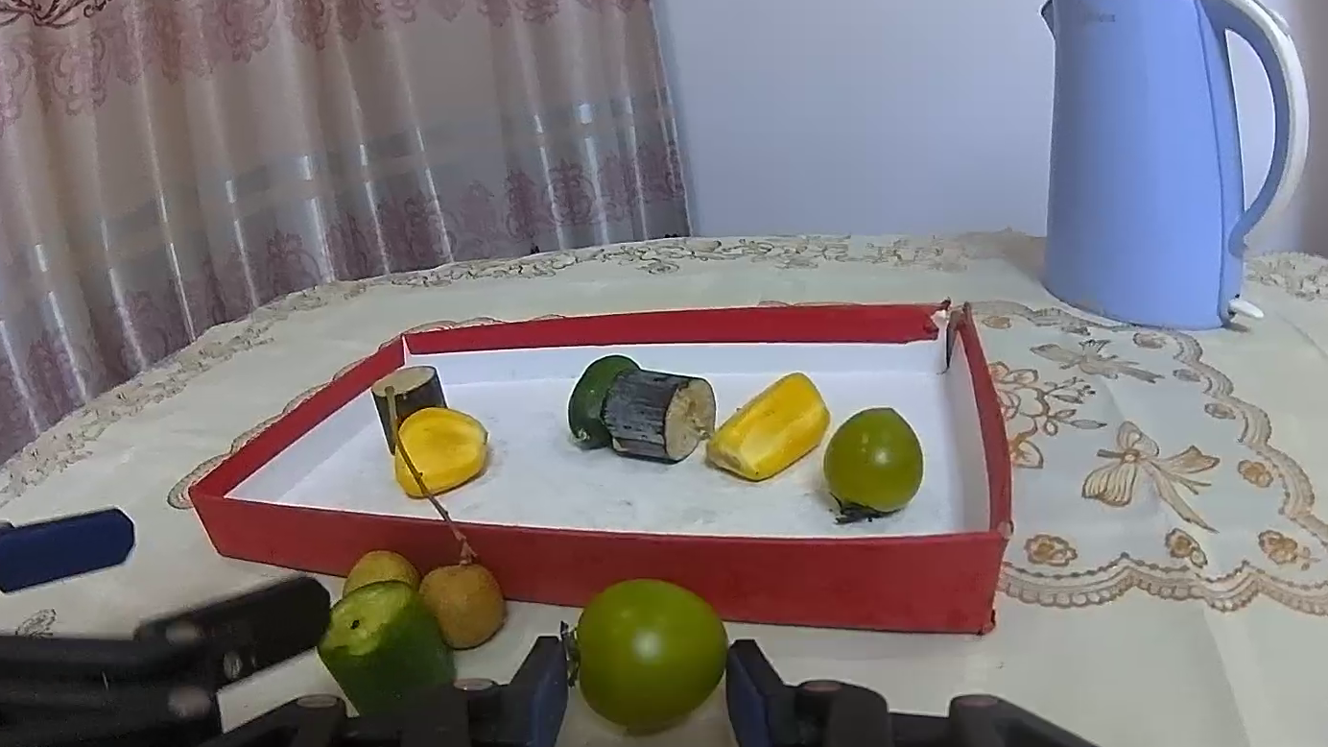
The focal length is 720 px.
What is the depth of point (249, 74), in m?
0.833
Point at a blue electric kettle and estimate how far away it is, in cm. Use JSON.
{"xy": [1149, 219], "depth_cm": 34.9}
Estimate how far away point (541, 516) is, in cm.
27.7
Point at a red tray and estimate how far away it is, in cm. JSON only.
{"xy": [861, 583], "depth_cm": 18.6}
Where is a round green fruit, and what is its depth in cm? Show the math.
Pixel: (648, 639)
Endpoints: (651, 580), (651, 731)
Apparent span = 731 - 580 = 151 px
True span: about 3.1 cm
Depth = focal length * true span / apparent span = 720 * 3.1 / 151 = 14.8 cm
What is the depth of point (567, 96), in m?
1.224
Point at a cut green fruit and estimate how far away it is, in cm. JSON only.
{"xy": [381, 648], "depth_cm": 17.6}
